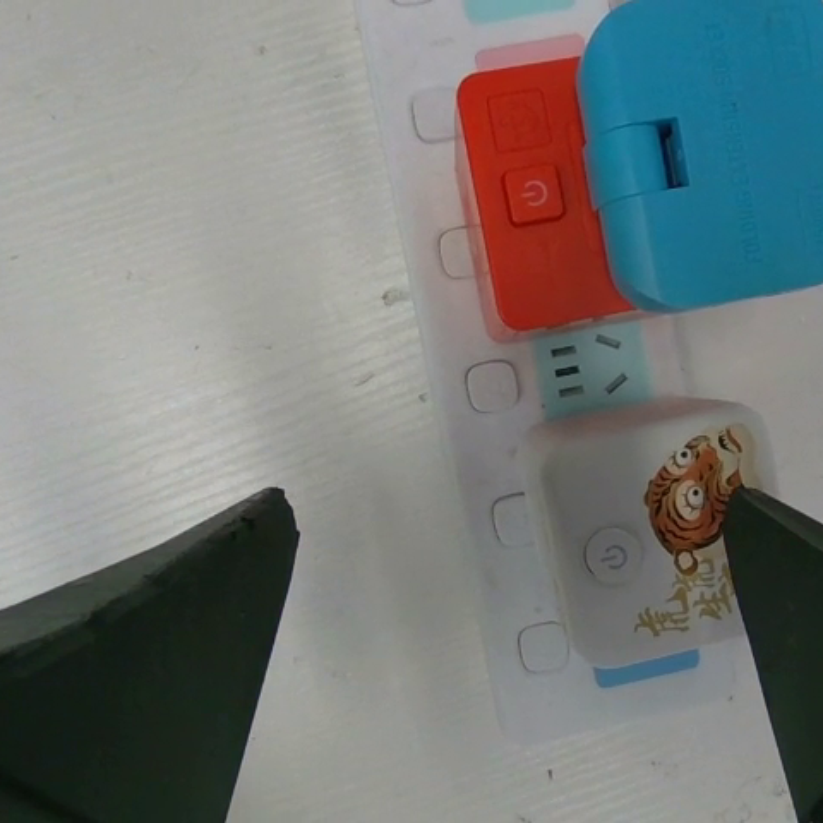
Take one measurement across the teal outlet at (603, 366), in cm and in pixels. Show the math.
True span ≈ 3.3 cm
Edges: (540, 379), (646, 358)
Span in pixels = √((646 − 540)² + (379 − 358)²) = 108 px
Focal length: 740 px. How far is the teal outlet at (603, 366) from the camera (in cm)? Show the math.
Distance from the camera = focal length × true span / span in pixels = 740 × 3.3 / 108 = 22.6 cm
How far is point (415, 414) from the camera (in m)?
0.253
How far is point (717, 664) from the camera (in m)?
0.255
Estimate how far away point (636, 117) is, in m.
0.150
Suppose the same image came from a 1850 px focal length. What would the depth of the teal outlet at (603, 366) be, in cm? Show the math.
Distance from the camera = focal length × true span / span in pixels = 1850 × 3.3 / 108 = 56.5 cm
